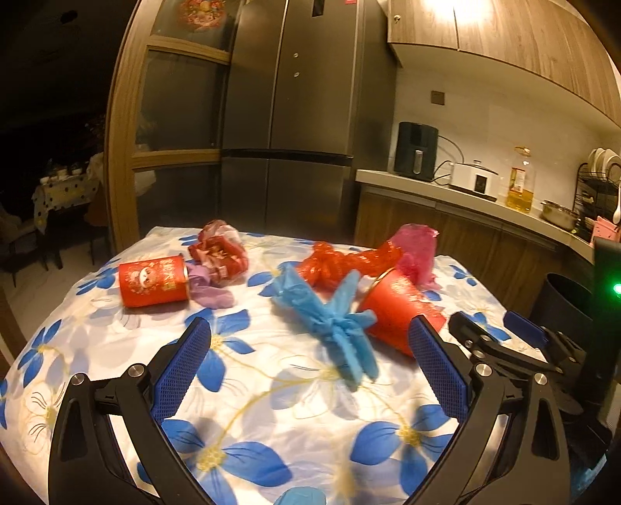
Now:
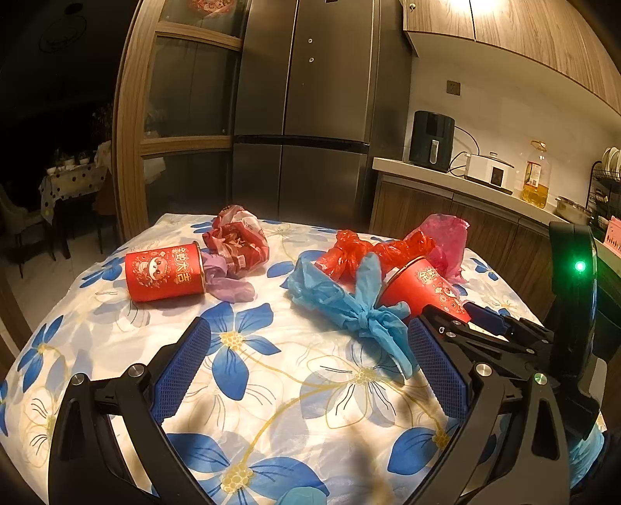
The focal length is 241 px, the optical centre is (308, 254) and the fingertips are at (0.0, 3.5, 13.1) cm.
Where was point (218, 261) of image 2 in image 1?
[202, 271]
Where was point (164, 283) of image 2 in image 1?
[153, 290]
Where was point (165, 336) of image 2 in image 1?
[154, 337]
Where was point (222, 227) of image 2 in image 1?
[206, 241]
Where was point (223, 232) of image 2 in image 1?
[206, 245]
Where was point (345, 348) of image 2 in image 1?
[314, 349]
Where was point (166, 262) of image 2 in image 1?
[155, 272]
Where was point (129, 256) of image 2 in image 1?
[121, 266]
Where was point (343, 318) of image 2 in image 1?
[313, 322]
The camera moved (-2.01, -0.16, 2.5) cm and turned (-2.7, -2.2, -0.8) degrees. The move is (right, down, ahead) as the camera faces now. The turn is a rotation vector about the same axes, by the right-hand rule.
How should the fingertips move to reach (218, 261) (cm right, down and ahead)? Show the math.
Match in image 1: (202, 271)
Lens distortion: small
Corrected for the turn = (202, 271) rotated by (2.7, 2.2, 0.8) degrees = (213, 258)
Disparity in x = 213 - 218 = -5 px, too small to triangulate
Estimated depth: about 25.7 cm
Right of the camera: about -10.1 cm
Down from the camera: about 0.8 cm
Offset = (right, down, depth) - fingertips = (-10.1, 0.8, 25.7) - (0.0, 3.5, 13.1) = (-10.1, -2.7, 12.6) cm
Would the fingertips close on that exact spot? no
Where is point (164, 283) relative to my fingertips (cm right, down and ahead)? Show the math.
Match in image 1: (153, 290)
Lens distortion: too large to triangulate
Estimated depth: about 20.1 cm
Right of the camera: about -14.0 cm
Down from the camera: about 2.8 cm
Offset = (right, down, depth) - fingertips = (-14.0, 2.8, 20.1) - (0.0, 3.5, 13.1) = (-14.0, -0.7, 7.0) cm
Would the fingertips close on that exact spot? no
